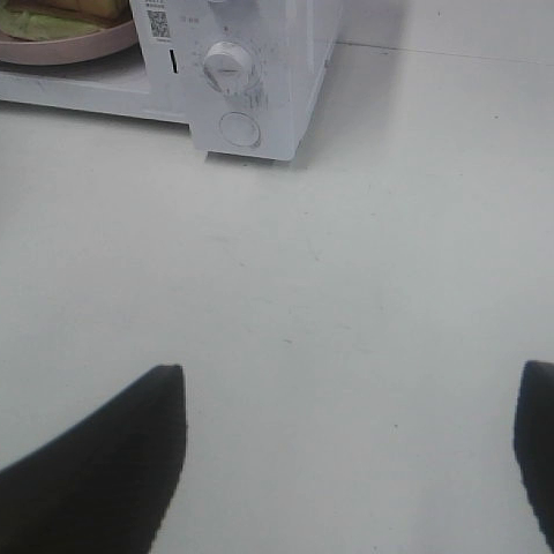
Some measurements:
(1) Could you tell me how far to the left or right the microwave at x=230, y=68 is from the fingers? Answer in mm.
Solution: 85 mm left.
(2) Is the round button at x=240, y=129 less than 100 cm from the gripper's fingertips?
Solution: Yes.
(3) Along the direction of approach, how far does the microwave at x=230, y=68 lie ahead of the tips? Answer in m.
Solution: 0.362 m.
